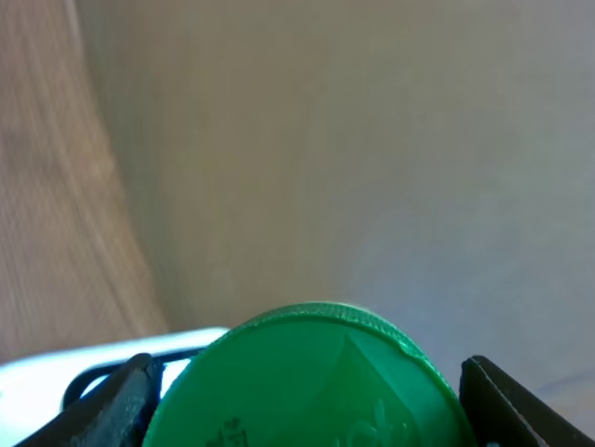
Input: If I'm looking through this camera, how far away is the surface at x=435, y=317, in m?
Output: 0.226
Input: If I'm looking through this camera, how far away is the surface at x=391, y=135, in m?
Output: 0.246
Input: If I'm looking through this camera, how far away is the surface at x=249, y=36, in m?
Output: 0.311
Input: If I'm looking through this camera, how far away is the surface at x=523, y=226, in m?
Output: 0.205
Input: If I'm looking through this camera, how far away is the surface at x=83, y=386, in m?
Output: 0.177
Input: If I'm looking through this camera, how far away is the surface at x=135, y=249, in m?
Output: 0.320
